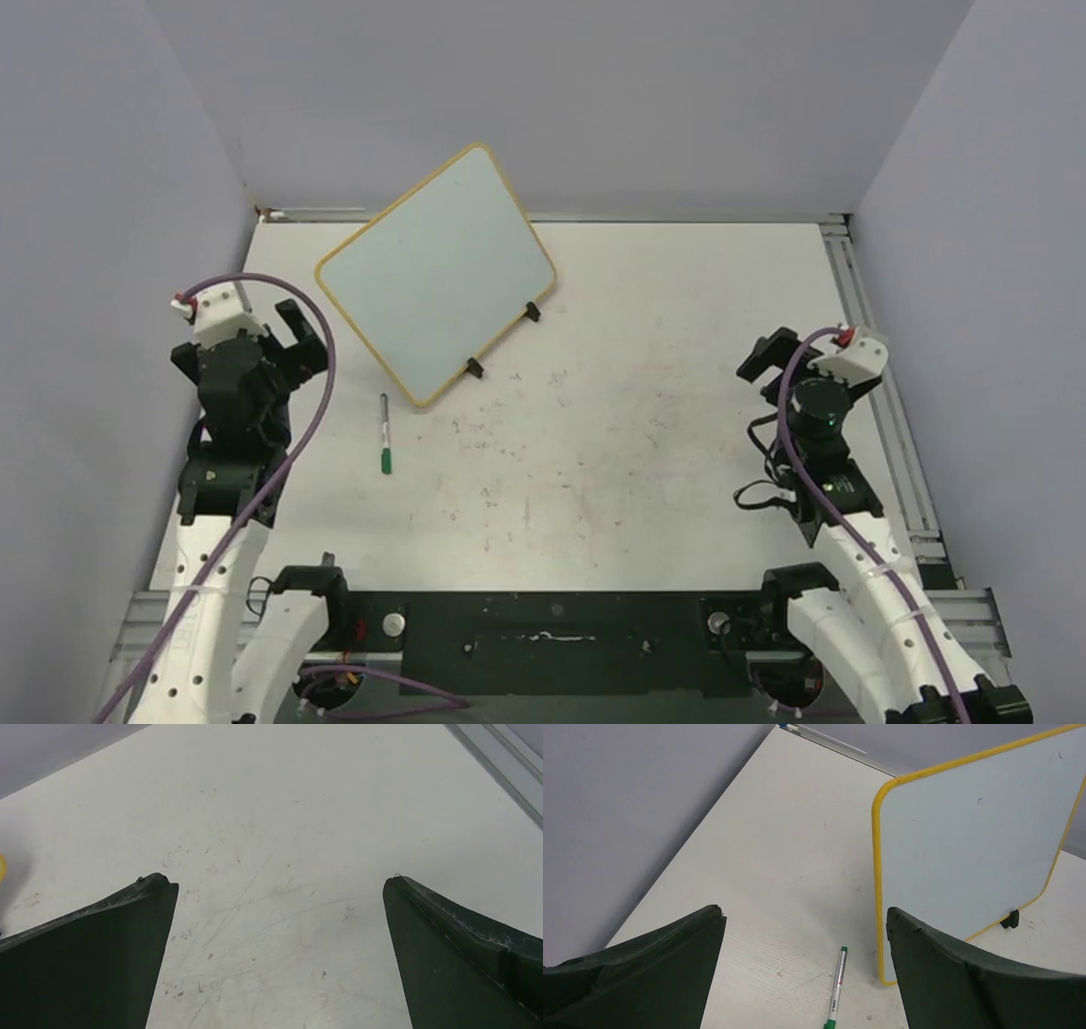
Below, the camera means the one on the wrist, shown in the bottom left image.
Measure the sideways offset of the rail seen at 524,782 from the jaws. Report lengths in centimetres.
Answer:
23 cm to the right.
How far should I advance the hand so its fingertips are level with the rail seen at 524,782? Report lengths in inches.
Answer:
7 in ahead.
